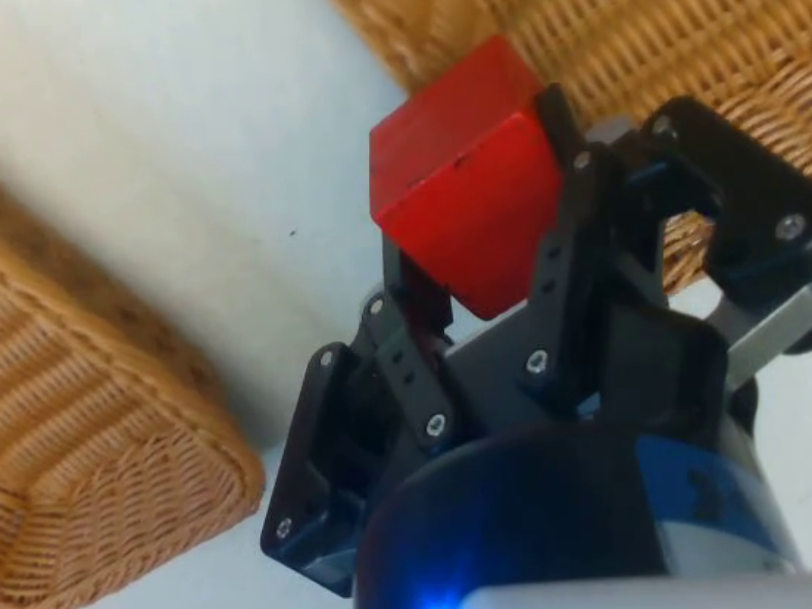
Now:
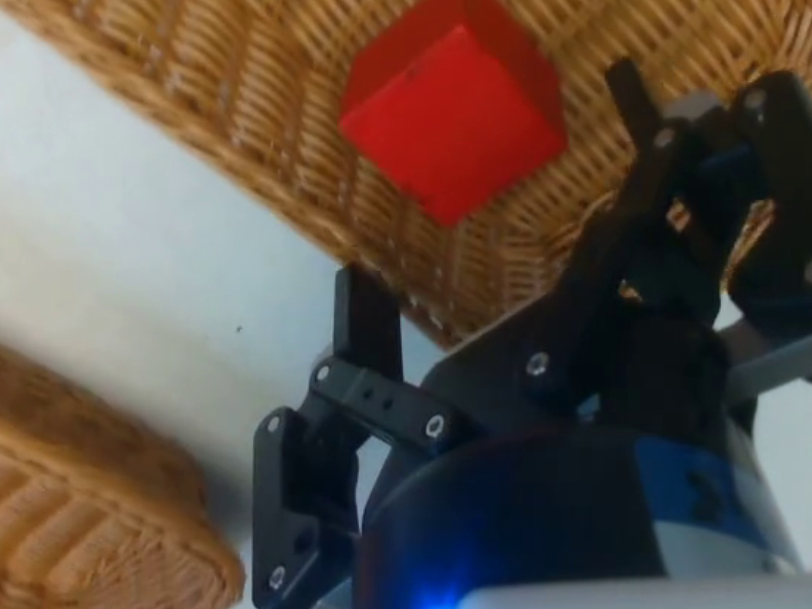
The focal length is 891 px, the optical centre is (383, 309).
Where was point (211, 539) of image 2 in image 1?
[240, 444]
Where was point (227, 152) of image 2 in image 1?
[373, 8]
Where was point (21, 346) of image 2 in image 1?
[64, 225]
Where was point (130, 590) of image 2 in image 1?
[127, 503]
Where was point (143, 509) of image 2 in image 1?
[181, 401]
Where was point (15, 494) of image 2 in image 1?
[23, 389]
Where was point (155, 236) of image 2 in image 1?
[232, 120]
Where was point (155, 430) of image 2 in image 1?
[183, 335]
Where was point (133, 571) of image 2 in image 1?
[132, 484]
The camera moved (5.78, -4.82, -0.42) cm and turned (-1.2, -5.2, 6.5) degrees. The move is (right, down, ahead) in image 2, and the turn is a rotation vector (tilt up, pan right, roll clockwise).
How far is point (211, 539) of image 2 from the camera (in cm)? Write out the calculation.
Match in image 1: (240, 444)
Lens distortion: small
With the camera's turn undone = (240, 444) rotated by (1.2, 5.2, -6.5) degrees = (337, 434)
Parallax in x = 337 - 211 = 126 px
Pixels from centre = 337 - 383 = -46 px
Depth = (focal length * move right - pixels from centre * move ahead) / parallax = (891 * 5.78 - (-46) * (-0.42)) / 126 = (5149.98 - 19.32) / 126 = 5130.66 / 126 = 40.7 cm
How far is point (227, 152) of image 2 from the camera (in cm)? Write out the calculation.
Match in image 1: (373, 8)
Lens distortion: small
With the camera's turn undone = (373, 8) rotated by (1.2, 5.2, -6.5) degrees = (419, -15)
Parallax in x = 419 - 227 = 192 px
Pixels from centre = 419 - 383 = 36 px
Depth = (focal length * move right - pixels from centre * move ahead) / parallax = (891 * 5.78 - 36 * (-0.42)) / 192 = (5149.98 - (-15.12)) / 192 = 5165.1 / 192 = 26.9 cm
